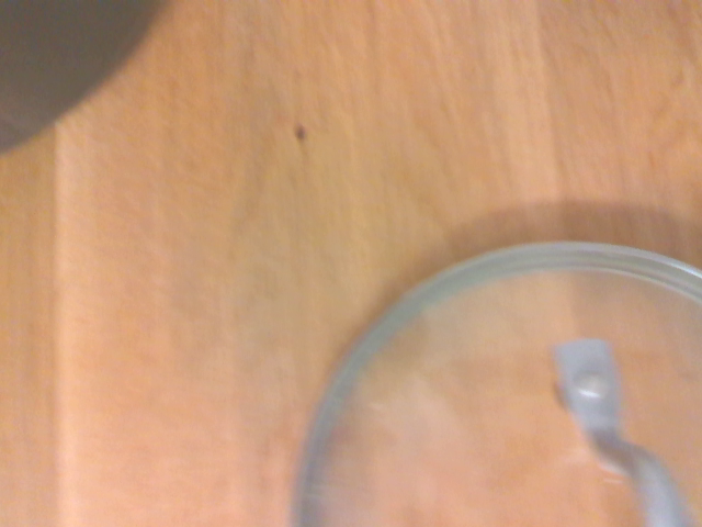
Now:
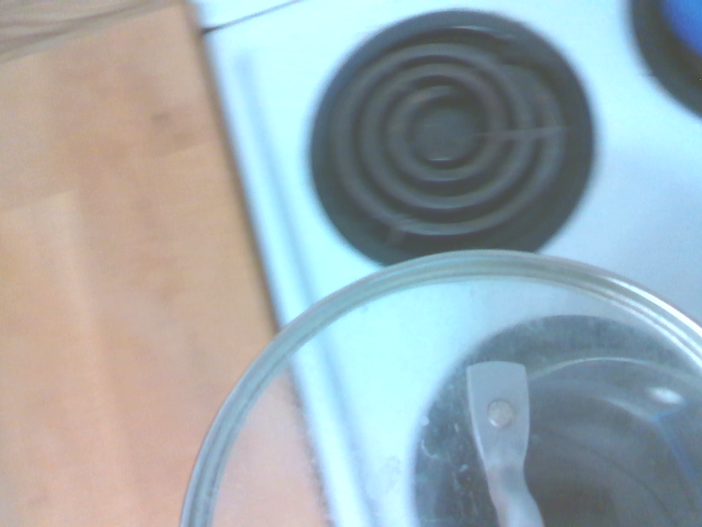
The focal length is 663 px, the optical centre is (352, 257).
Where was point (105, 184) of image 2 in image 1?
out of view
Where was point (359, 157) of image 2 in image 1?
out of view
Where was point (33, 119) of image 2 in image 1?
out of view
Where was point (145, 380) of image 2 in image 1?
[636, 365]
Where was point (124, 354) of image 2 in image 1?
[600, 301]
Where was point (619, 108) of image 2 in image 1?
out of view
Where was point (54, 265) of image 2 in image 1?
[485, 90]
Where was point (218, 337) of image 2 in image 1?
out of view
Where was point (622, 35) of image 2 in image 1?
out of view
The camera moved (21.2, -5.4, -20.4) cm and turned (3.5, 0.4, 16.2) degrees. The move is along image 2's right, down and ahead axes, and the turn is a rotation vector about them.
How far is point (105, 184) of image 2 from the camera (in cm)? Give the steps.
Match in image 1: out of view, so can't triangulate
Depth: about 43.0 cm
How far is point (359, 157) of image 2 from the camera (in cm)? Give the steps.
Match in image 1: out of view, so can't triangulate
Depth: about 41.9 cm
